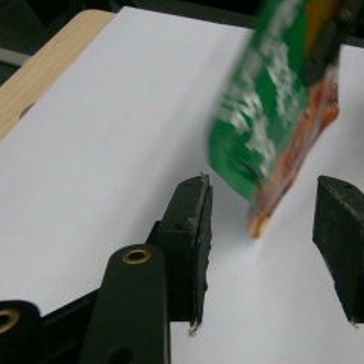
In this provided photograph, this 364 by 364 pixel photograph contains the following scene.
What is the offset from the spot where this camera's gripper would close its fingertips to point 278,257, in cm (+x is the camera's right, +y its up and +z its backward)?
(6.6, -6.6, -20.1)

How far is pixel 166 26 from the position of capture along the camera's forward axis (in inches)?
20.96

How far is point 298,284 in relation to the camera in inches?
11.62

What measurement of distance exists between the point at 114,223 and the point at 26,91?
28.4cm

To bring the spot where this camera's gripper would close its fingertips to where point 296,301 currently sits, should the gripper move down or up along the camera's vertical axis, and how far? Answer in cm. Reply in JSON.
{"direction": "down", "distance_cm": 10.1}

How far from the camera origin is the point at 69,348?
0.214 feet

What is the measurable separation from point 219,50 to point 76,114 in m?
0.223

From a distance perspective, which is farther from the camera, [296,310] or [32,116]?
[32,116]

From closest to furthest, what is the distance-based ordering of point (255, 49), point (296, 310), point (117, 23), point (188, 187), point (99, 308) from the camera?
point (99, 308)
point (188, 187)
point (255, 49)
point (296, 310)
point (117, 23)

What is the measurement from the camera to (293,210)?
0.336 metres

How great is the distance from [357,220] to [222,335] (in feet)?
0.798

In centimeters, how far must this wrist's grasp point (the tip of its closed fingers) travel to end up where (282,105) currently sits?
11.3

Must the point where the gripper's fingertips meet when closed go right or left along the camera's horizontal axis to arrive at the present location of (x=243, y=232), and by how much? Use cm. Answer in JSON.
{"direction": "right", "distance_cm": 3.5}

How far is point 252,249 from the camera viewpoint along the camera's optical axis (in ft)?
1.045

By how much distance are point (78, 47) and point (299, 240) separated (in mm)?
469

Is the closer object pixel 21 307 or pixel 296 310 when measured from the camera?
pixel 21 307

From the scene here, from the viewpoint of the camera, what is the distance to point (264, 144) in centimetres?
19.9

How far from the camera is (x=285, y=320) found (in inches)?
11.02

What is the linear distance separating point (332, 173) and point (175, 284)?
330 millimetres

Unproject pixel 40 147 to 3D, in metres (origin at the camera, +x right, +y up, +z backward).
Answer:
(-0.165, 0.041, -0.421)

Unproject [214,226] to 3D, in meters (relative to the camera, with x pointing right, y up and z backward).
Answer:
(0.034, -0.046, -0.337)

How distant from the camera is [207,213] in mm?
95

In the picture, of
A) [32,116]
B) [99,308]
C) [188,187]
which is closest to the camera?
[99,308]

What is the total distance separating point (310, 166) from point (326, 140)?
46 mm

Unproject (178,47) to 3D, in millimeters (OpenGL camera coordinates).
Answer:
(-4, 202, -500)

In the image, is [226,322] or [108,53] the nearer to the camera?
[226,322]

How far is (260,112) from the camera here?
0.182 metres
